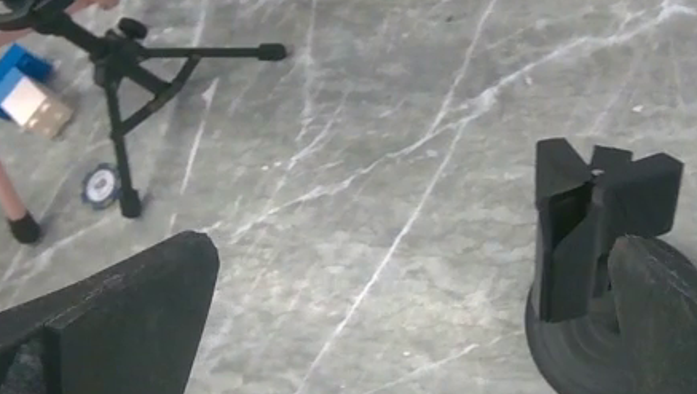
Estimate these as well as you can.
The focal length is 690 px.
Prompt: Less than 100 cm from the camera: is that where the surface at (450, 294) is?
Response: Yes.

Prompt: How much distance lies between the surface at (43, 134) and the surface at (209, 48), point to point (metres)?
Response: 0.18 m.

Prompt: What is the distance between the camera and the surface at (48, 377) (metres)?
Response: 0.09 m.

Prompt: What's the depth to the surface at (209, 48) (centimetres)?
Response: 55 cm.

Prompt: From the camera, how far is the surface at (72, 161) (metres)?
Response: 0.62 m.

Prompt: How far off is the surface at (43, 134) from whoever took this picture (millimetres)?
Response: 626 mm.

